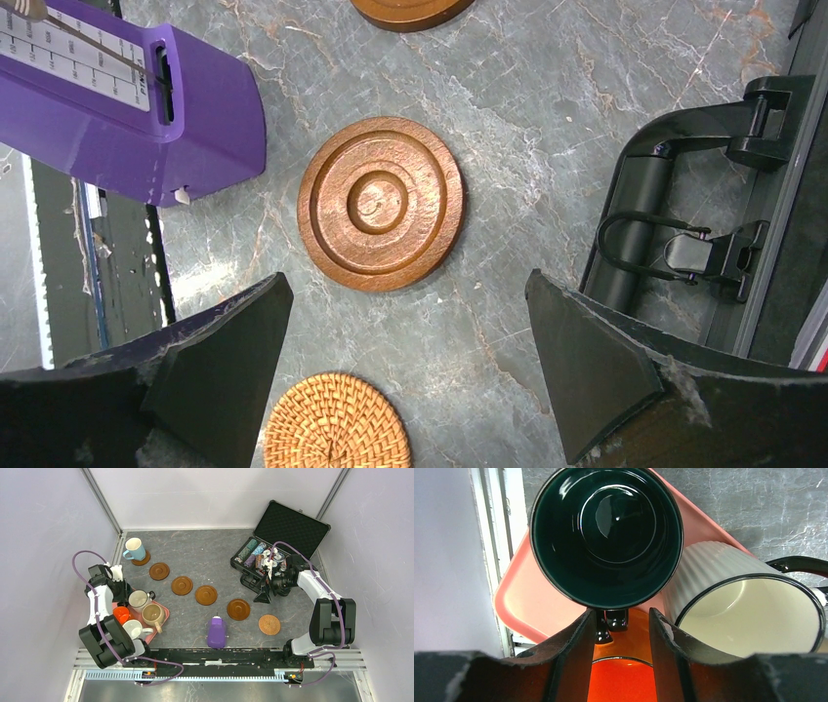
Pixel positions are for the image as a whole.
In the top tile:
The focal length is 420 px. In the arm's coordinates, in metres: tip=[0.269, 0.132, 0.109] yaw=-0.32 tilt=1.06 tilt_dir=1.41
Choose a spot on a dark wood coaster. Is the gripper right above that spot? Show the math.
Dark wood coaster: pixel (381, 203)
Going straight down, the gripper lands at: (458, 289)
Error right in the picture ≈ -0.046 m
Error up in the picture ≈ 0.054 m
Picture right, in the arm's axes = (cos(yaw), sin(yaw)) = (cos(-0.32), sin(-0.32)) = (0.949, -0.315)
Picture up, in the arm's axes = (-sin(yaw), cos(yaw)) = (0.315, 0.949)
Move = error right × picture right + error up × picture up = -0.046 × (0.949, -0.315) + 0.054 × (0.315, 0.949) = (-0.027, 0.066) m
Target = tip + move = (0.269, 0.132) + (-0.027, 0.066) = (0.242, 0.198) m
Distance to move = √((-0.027)² + 0.066²) = 0.071 m
Lined up (within 0.02 m)? 0.071 ≥ 0.02, so no
